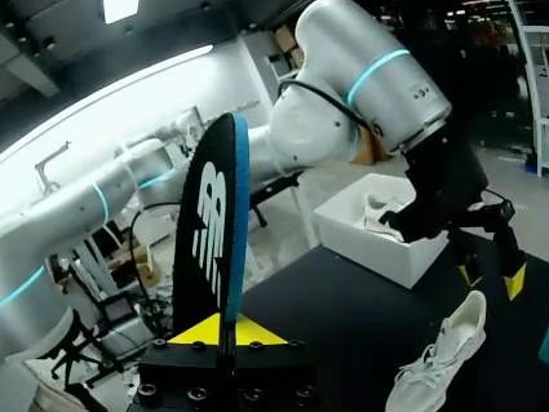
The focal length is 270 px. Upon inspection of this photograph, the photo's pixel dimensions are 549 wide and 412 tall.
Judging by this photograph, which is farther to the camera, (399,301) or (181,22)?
(181,22)

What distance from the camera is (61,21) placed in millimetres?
2026

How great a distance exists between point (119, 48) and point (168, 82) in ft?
3.83

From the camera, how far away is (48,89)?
300.4cm

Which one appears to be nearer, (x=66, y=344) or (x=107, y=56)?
(x=66, y=344)

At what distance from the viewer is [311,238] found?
2129 mm

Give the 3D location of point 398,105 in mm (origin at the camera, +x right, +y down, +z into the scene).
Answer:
(121, -95, 230)

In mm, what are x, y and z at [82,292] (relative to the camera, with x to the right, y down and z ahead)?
(-1673, 766, 1888)

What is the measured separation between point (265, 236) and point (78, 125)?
3771 millimetres

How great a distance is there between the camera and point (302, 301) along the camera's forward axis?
0.73 meters

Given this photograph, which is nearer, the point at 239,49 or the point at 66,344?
the point at 66,344

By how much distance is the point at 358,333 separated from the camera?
56.9 centimetres

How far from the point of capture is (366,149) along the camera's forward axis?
3526 millimetres

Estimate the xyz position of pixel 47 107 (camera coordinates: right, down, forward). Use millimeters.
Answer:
(-3854, -1819, 3319)

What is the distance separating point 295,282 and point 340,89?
65.4cm

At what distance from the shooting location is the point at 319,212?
2.885ft

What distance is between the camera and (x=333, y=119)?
0.29 metres

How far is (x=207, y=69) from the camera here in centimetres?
454.5

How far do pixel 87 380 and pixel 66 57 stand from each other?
4585 millimetres

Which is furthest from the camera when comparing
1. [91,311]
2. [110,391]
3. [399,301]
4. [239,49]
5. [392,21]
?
[239,49]

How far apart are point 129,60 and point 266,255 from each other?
13.547 ft

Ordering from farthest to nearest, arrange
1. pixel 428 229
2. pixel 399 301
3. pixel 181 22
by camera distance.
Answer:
pixel 181 22 > pixel 399 301 > pixel 428 229

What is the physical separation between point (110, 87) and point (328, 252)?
460.8 centimetres
